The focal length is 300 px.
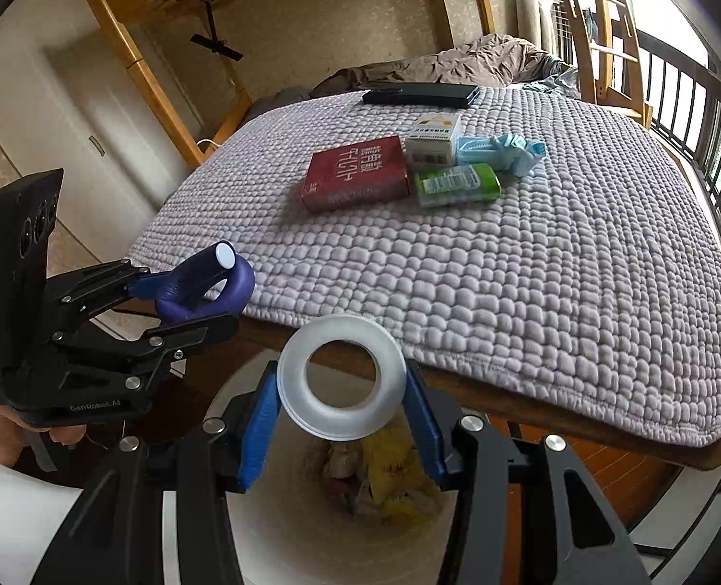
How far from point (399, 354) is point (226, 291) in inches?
4.05

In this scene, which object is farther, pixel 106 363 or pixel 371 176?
pixel 371 176

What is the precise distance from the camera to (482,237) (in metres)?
0.178

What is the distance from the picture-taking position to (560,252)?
156 mm

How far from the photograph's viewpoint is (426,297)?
0.164 meters

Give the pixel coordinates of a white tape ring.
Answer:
[343, 376]

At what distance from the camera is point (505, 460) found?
5.9 cm

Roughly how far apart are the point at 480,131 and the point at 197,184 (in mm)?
371

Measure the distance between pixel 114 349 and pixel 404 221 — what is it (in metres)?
0.195

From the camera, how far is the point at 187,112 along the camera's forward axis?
5.465 ft

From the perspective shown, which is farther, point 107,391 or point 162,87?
point 162,87

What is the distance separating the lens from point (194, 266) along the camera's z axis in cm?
15.0

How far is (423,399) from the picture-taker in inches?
3.58

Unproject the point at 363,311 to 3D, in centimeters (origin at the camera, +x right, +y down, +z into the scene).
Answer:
(0.2, 1.1, 17.1)

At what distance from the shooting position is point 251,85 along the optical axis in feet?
5.700

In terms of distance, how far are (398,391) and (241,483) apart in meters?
0.068

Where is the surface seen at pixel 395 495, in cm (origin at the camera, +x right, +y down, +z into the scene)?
(4.6, 24.0, 29.1)
